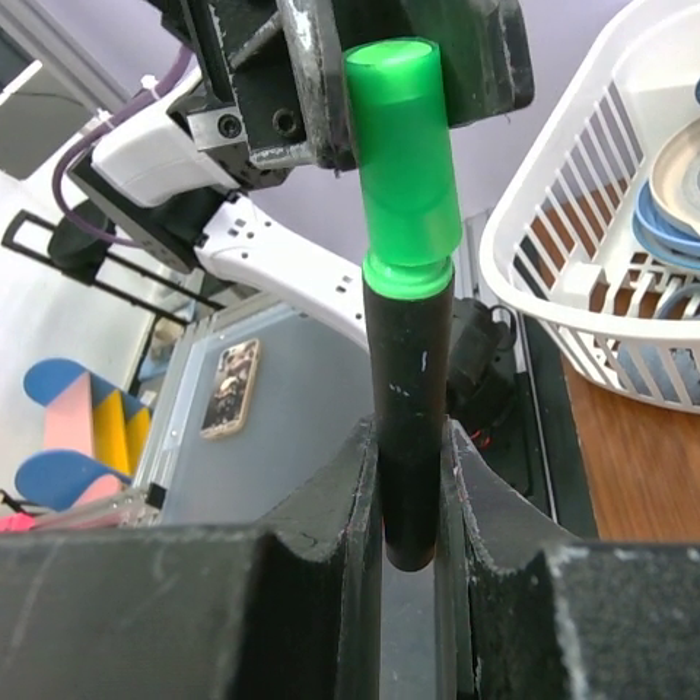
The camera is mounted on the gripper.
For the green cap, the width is 0.5 inches.
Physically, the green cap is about 1.5 inches in length.
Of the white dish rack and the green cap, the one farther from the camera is the white dish rack.
